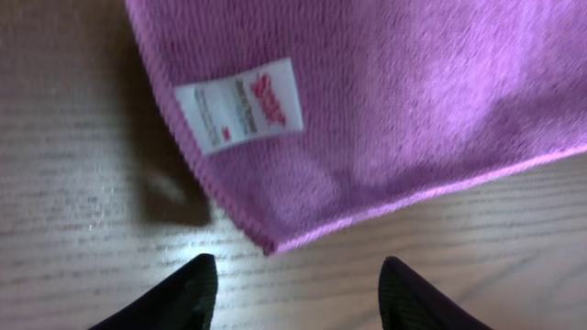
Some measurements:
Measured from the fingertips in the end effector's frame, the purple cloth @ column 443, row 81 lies 0.059 m right, 0.051 m up and 0.048 m forward.
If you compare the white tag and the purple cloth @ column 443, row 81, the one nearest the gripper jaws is the white tag.
